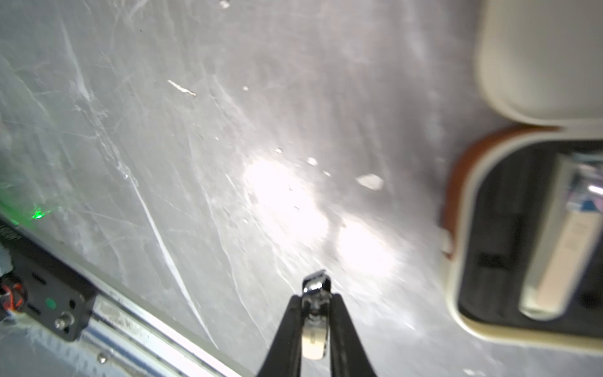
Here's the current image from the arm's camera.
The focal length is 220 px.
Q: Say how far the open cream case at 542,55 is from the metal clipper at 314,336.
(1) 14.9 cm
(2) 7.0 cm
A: 1
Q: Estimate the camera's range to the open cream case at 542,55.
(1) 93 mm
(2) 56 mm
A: 1
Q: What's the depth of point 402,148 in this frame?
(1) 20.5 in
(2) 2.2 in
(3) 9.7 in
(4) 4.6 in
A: 4
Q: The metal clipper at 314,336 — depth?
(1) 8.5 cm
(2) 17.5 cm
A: 1
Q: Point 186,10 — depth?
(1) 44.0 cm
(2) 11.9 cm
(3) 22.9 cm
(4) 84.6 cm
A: 2
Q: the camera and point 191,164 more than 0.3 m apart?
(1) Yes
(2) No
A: 2
